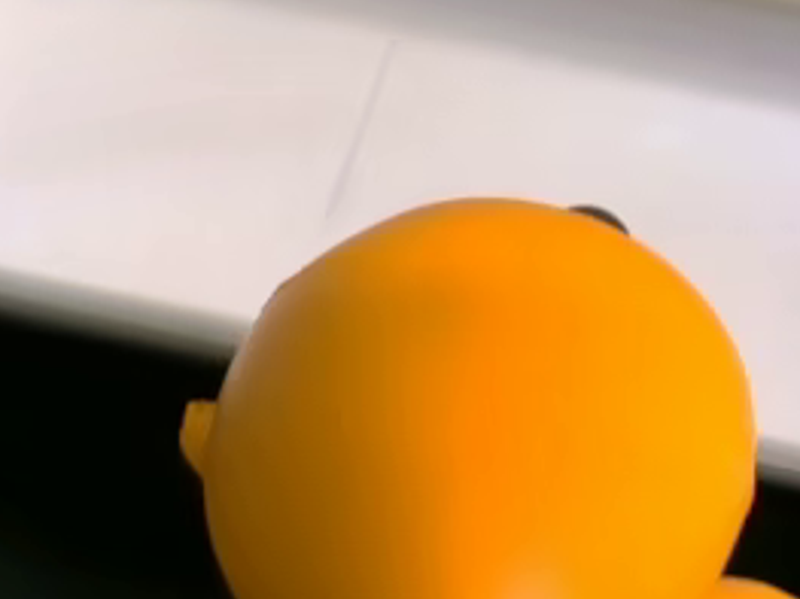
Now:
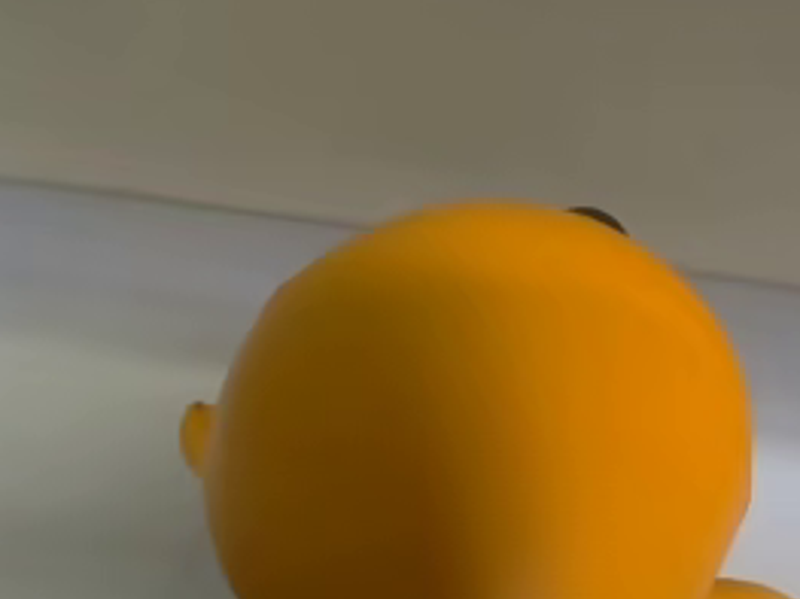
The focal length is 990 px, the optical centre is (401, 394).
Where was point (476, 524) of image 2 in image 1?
moved
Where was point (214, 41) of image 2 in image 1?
out of view
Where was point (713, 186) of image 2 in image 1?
out of view
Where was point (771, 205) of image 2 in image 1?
out of view
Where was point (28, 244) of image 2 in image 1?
out of view
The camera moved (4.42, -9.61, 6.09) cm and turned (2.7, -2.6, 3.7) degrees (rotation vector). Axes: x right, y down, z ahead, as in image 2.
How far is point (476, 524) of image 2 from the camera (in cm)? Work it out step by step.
Match in image 1: it moved, so can't triangulate
Estimated depth ≈ 7.8 cm
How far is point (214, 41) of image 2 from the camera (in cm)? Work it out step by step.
Match in image 1: out of view, so can't triangulate
Estimated depth ≈ 25.6 cm
